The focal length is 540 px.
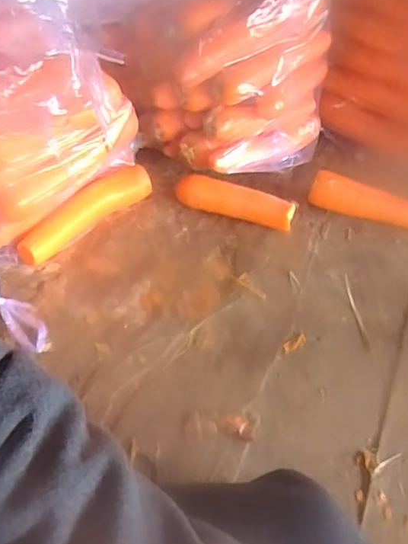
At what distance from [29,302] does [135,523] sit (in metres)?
0.41

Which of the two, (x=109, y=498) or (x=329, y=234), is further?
(x=329, y=234)

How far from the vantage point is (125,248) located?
688mm

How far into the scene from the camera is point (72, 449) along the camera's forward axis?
278mm

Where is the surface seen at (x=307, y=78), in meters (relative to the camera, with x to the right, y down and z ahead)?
(0.145, -0.271, 0.740)

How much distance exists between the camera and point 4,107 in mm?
493

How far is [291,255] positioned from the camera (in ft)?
2.23

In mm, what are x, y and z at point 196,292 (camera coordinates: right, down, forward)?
(-9, 25, 639)

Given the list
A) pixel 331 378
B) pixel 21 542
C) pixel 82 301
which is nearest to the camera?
pixel 21 542

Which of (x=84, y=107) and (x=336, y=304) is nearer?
(x=84, y=107)

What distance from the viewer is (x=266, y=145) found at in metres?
0.75

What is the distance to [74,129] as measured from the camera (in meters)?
0.59

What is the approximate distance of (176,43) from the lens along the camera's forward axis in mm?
686

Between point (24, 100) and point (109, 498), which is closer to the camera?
point (109, 498)

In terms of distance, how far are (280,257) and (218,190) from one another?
0.13m

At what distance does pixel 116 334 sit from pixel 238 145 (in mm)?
305

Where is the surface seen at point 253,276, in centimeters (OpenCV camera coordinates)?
(6.0, 0.5, 65.3)

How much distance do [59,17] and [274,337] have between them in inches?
15.38

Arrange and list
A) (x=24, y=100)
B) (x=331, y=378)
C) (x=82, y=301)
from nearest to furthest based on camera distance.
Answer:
(x=24, y=100)
(x=331, y=378)
(x=82, y=301)

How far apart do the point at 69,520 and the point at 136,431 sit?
0.28 m

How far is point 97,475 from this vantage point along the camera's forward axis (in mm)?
272

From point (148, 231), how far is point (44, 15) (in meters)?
0.30

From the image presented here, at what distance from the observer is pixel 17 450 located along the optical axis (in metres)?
0.27
